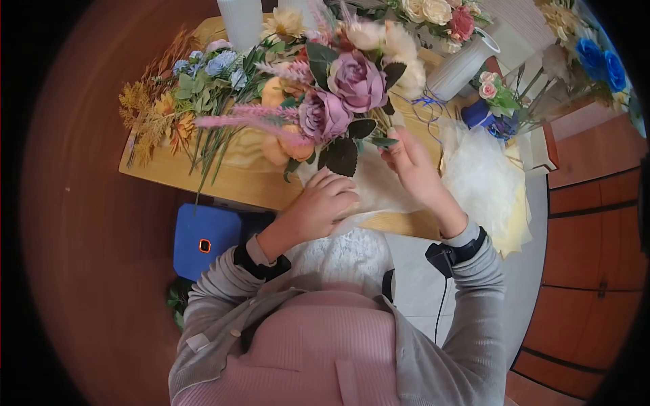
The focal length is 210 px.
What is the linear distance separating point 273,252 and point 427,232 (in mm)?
307

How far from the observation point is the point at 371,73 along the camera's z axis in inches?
5.30

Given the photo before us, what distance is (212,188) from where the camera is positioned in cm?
35.6

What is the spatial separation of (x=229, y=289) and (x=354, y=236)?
32.9cm

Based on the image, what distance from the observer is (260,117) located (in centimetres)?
15.4

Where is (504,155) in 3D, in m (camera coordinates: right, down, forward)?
(0.474, -0.140, 0.440)

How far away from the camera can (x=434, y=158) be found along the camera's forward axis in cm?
42.8

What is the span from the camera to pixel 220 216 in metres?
0.620

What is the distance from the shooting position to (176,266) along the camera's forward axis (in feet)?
1.864

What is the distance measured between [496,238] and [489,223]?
100mm

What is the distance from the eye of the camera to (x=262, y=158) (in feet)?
1.214

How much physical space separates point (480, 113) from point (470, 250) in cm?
38.5

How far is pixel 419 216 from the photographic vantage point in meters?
0.403

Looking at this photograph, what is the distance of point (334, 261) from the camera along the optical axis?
45.7cm

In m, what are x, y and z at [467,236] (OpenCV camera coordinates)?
(0.196, 0.048, 0.268)

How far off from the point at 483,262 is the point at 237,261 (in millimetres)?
398

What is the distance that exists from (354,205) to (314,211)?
9.7 cm

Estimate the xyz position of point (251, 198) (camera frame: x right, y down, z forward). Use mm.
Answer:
(-164, -12, 367)
